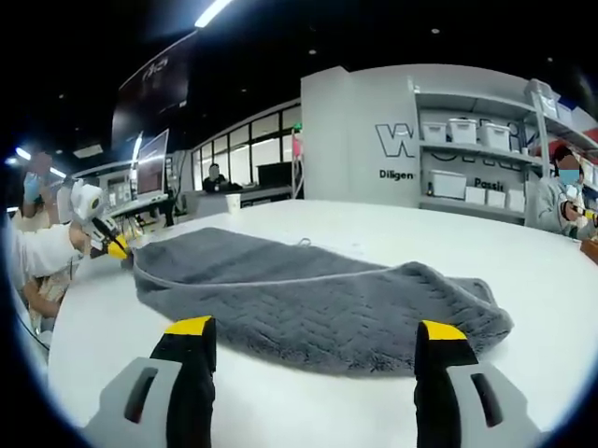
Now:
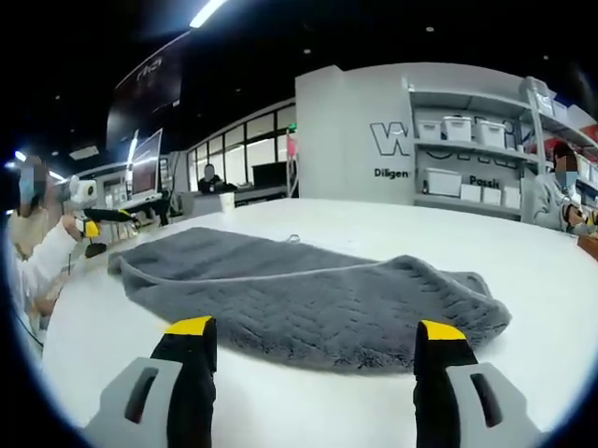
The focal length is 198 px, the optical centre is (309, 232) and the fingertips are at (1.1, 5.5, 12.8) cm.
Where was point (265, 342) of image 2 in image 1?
[282, 347]
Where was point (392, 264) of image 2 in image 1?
[401, 270]
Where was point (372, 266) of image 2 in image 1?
[382, 272]
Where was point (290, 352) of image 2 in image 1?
[305, 357]
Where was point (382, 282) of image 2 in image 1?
[392, 288]
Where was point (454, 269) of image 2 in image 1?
[459, 274]
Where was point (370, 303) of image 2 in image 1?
[381, 309]
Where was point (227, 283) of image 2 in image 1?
[240, 287]
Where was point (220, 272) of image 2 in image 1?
[233, 276]
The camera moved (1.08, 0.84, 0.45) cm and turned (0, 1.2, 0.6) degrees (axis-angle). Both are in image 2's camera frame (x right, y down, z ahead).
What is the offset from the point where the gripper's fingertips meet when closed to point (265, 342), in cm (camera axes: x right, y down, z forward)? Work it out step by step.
In image 1: (282, 347)
Lens distortion: too large to triangulate
Depth ≈ 14.3 cm
Right of the camera ≈ -3.6 cm
Down from the camera ≈ 9.0 cm
From the fingertips = (right, down, depth) - fingertips = (-3.6, 9.0, 14.3) - (1.1, 5.5, 12.8) = (-4.7, 3.5, 1.5) cm
Would the fingertips close on that exact spot? no
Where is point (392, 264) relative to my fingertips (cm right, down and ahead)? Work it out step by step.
In image 1: (401, 270)
Lens distortion: small
Corrected for the turn = (401, 270) rotated by (0, -1.2, -0.6) degrees = (396, 269)
Shift in y = 269 - 264 = 5 px, too small to triangulate
Depth ≈ 24.8 cm
Right of the camera ≈ 11.1 cm
Down from the camera ≈ 4.2 cm
From the fingertips = (right, down, depth) - fingertips = (11.1, 4.2, 24.8) - (1.1, 5.5, 12.8) = (10.0, -1.3, 12.0) cm
Would the fingertips close on that exact spot? no
